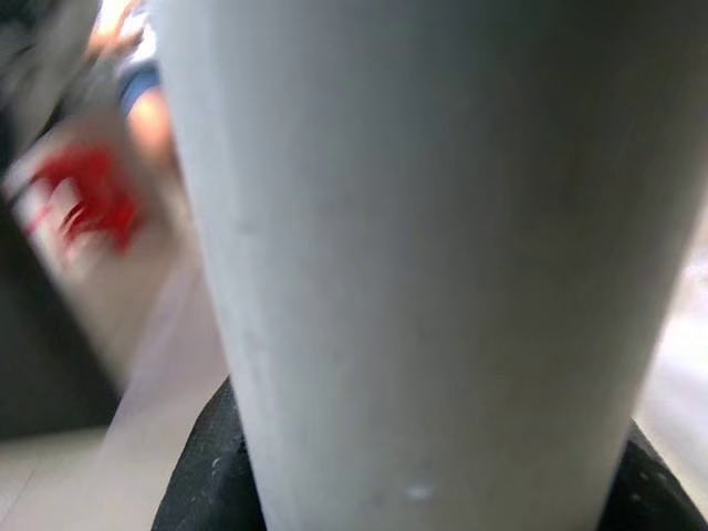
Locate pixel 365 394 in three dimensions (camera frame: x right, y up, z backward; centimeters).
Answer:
(0.1, -1.6, -5.3)

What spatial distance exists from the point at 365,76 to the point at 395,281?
20 mm

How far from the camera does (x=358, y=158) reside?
0.04 meters

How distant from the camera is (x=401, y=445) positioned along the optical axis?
0.182 feet

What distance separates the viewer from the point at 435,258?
4.5 cm

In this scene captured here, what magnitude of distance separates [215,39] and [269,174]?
0.01 meters

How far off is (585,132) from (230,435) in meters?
0.06

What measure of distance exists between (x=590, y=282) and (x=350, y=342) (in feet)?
0.09

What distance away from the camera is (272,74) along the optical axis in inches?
1.68

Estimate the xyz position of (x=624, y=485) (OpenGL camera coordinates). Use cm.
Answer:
(3.8, -3.1, -6.2)

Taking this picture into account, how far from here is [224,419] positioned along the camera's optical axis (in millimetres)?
65

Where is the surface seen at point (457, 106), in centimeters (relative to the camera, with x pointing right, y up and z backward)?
(0.9, 1.4, -4.0)

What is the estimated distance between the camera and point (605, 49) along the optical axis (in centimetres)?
3.8

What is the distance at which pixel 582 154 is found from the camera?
4.1 centimetres

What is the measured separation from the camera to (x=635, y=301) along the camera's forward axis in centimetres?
5.0

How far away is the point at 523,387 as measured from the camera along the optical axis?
51mm
